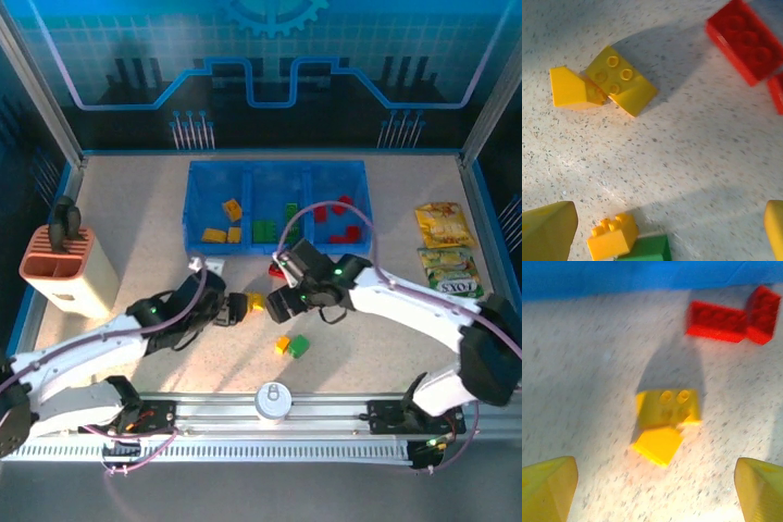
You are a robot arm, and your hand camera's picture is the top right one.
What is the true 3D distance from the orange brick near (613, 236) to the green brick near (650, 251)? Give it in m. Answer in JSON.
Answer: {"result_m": 0.032}
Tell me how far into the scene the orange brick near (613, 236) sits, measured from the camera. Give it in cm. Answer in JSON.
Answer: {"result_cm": 16.7}
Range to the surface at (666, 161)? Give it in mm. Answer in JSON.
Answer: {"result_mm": 191}
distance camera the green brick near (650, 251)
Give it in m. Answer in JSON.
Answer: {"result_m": 0.168}
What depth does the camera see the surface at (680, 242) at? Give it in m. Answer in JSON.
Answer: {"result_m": 0.189}
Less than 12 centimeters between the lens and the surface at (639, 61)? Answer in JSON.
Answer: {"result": false}
